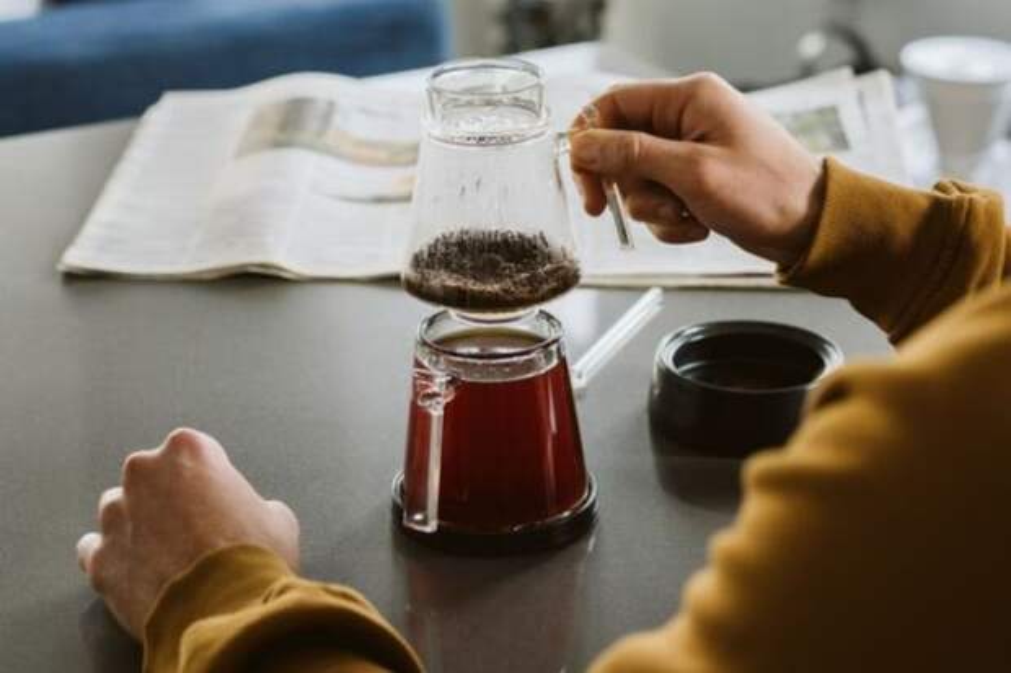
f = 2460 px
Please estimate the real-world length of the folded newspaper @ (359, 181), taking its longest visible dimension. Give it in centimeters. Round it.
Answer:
It comes to about 55 cm.
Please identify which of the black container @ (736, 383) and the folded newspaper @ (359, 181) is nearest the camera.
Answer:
the black container
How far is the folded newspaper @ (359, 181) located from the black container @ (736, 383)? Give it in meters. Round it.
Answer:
About 0.41 m apart.
